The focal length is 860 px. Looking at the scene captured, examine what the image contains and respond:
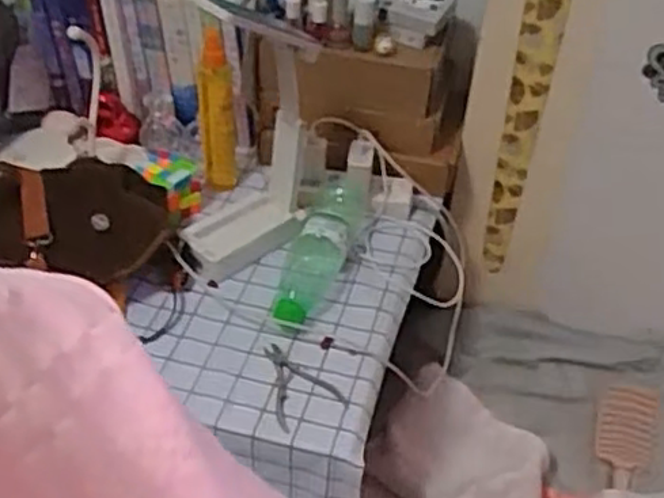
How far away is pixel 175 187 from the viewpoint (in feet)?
3.338

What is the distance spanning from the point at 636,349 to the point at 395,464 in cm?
38.4

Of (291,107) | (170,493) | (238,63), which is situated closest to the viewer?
(170,493)

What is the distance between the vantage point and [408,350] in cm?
124.3

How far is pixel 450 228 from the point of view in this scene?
1.079 meters

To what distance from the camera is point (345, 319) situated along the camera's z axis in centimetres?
94.8

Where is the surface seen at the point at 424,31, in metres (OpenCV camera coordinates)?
(0.113, -0.267, 1.062)

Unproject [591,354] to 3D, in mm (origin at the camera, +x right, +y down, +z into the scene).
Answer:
(355, 145, 1190)

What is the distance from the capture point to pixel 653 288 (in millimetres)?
1302

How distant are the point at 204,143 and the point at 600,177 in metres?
0.543

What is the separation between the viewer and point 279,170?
43.37 inches

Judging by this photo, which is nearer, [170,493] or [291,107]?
[170,493]

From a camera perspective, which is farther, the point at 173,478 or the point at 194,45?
the point at 194,45

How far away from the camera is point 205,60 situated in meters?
1.048

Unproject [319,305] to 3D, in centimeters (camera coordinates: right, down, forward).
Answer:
(-1.4, 6.4, 96.5)

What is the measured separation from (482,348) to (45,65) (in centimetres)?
70.8

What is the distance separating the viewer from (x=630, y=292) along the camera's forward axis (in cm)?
132.2

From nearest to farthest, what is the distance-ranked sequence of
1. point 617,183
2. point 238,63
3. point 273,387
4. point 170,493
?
point 170,493 → point 273,387 → point 238,63 → point 617,183

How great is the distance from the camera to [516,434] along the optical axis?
109.6 centimetres

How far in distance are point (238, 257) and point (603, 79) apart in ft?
1.665

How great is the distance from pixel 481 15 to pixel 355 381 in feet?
1.563

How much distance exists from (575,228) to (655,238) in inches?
4.39
